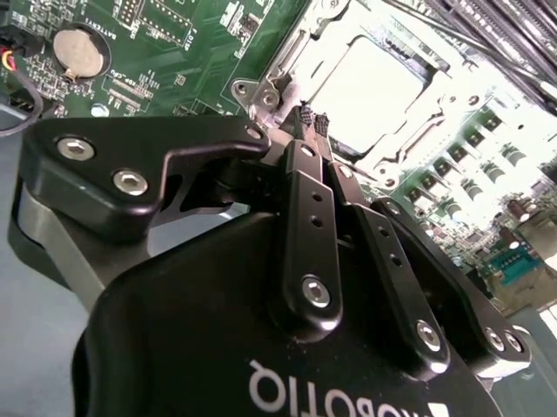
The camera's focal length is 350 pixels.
[request] In this picture, how far from the camera is the cpu cover at (429, 133) (inches)?
[reply] Measured from the camera, the cpu cover at (429, 133) is 6.6 inches away.
[request] If you measured from the camera, how much farther would the spot at (165, 81) be than the spot at (247, 245) (inches)?
[reply] How much farther the spot at (165, 81) is than the spot at (247, 245) from the camera: 2.9 inches.
[request] From the camera, how far is the spot at (417, 348) (inches)?
[reply] The spot at (417, 348) has a depth from the camera of 2.8 inches.
